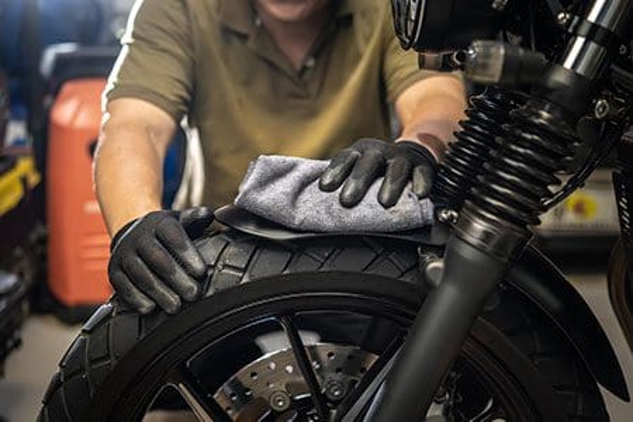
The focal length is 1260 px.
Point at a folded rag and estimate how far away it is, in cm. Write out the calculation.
Pixel: (320, 207)
Edge pixels: (241, 184), (431, 222)
Apparent span = √((431 - 241)² + (222 - 184)²) = 194 px
Real span ≈ 21.9 cm
Distance from the camera = focal length · real span / apparent span = 1260 · 21.9 / 194 = 142.2 cm
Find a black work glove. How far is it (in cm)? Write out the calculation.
Pixel: (377, 166)
Edge pixels: (321, 177), (436, 165)
Apparent span = √((436 - 321)² + (177 - 165)²) = 116 px
Real span ≈ 13.5 cm
Distance from the camera = focal length · real span / apparent span = 1260 · 13.5 / 116 = 146.6 cm
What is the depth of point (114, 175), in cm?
183.1
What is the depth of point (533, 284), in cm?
144.8
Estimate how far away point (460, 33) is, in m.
1.394
